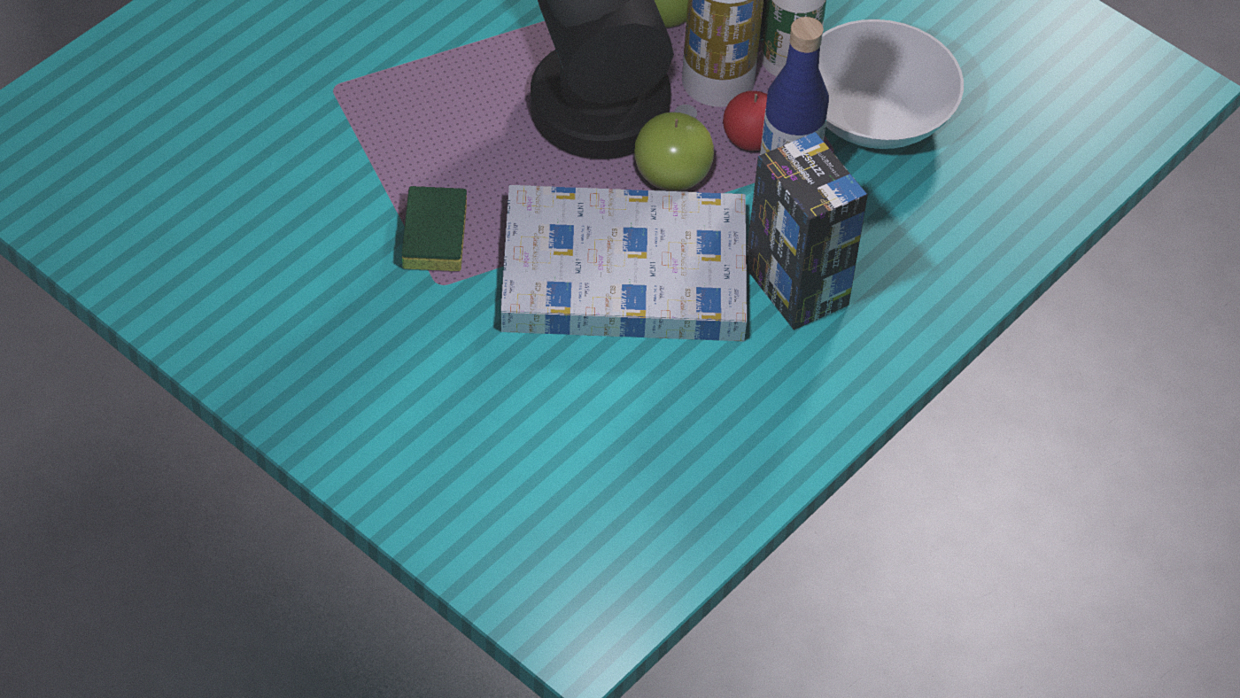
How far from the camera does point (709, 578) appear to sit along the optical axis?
231.9 cm

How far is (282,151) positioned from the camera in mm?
2612

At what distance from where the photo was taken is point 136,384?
3.51 metres

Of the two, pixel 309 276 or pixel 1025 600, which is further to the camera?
pixel 1025 600

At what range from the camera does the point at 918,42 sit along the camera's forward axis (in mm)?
2677

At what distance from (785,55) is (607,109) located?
20.6 centimetres

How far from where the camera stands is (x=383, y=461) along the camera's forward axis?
2.38 metres

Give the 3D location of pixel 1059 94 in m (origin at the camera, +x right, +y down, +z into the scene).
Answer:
(0.460, -0.266, 2.699)

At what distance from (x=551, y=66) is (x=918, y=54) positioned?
38.2 cm

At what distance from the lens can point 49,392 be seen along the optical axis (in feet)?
11.46

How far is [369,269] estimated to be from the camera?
2.52 metres

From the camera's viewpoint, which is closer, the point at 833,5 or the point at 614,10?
the point at 614,10

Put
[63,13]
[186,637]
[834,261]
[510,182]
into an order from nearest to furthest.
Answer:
[834,261], [510,182], [186,637], [63,13]

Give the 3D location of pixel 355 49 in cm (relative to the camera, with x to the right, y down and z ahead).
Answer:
(-27.7, -31.4, 270.2)

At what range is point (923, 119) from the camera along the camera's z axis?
2658mm

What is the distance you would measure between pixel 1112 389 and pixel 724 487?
1.32 m

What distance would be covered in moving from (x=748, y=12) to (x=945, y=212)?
28.1 cm
